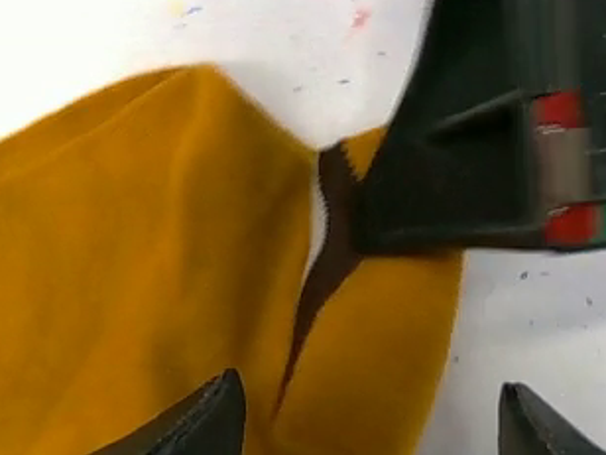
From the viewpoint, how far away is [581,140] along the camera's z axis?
3.68 inches

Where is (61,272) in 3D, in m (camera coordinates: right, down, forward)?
(-0.054, 0.011, 0.181)

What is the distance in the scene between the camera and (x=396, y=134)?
16.7 cm

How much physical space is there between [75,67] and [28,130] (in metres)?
0.019

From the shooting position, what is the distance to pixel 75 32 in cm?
19.6

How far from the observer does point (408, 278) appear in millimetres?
181

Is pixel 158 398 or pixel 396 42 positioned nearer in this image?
pixel 158 398

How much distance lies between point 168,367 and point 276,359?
0.026 metres

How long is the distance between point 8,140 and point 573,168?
0.447 ft

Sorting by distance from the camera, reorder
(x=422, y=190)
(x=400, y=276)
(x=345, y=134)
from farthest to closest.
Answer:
(x=345, y=134) → (x=400, y=276) → (x=422, y=190)

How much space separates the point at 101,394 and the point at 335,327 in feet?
0.182

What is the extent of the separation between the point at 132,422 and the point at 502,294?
0.102 m

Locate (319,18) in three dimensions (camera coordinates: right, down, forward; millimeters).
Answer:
(5, -55, 210)

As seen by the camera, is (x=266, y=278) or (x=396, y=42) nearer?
(x=266, y=278)

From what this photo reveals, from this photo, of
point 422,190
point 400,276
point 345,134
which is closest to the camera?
point 422,190

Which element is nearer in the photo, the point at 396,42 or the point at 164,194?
the point at 164,194

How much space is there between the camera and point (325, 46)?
20.9 cm

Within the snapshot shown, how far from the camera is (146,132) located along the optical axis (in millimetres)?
191

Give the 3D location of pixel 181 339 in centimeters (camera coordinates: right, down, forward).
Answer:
(-2.7, 2.6, 18.0)

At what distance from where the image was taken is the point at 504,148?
13.8 centimetres

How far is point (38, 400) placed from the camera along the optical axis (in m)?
0.177

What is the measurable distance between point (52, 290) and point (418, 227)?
0.273 feet

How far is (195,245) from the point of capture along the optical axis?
18.4 cm
